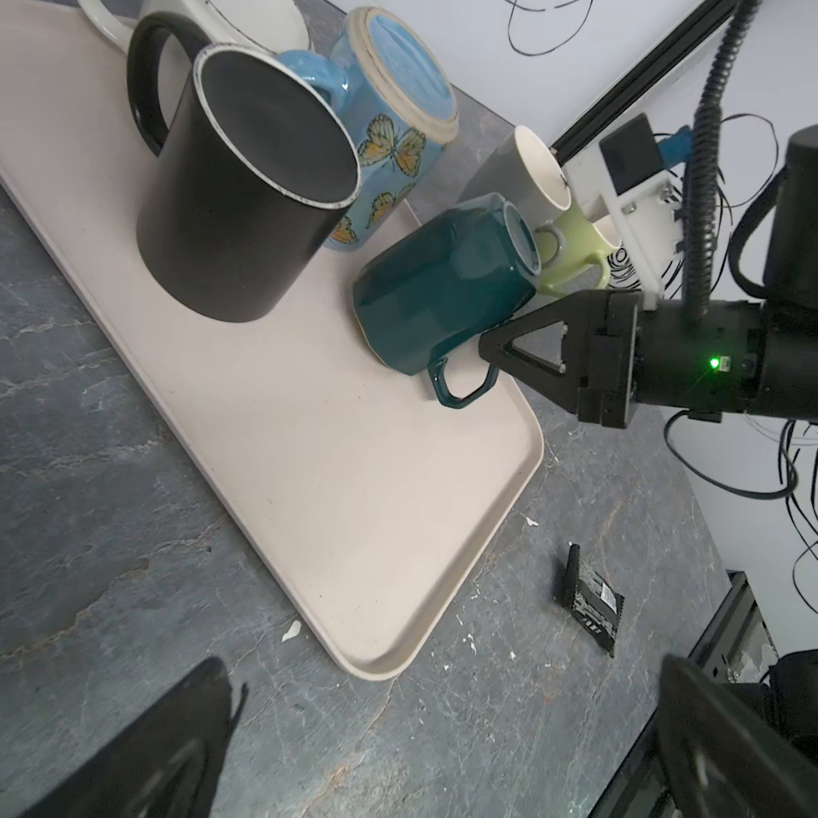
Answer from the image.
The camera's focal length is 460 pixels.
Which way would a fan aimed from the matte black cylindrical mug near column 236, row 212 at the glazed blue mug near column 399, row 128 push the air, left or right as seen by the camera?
right

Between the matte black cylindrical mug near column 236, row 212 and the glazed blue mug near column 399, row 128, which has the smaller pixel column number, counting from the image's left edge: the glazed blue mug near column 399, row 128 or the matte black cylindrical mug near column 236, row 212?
the matte black cylindrical mug

